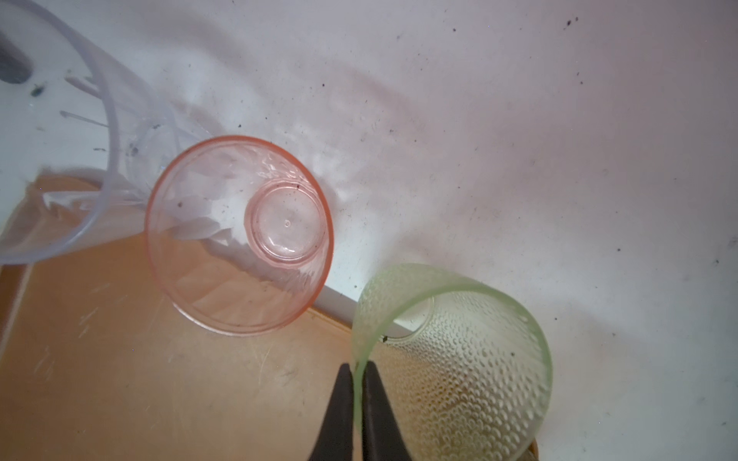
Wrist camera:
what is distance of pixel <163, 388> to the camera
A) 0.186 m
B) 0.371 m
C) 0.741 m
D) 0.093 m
A
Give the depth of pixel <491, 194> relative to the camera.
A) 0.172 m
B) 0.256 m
A
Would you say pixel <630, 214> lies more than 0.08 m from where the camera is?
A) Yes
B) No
A
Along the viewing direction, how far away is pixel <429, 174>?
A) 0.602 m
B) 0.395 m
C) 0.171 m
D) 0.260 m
C
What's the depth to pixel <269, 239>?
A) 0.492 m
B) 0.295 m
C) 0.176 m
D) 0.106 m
C
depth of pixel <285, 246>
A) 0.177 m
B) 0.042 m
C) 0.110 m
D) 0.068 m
A
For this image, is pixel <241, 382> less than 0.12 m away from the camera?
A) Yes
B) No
B
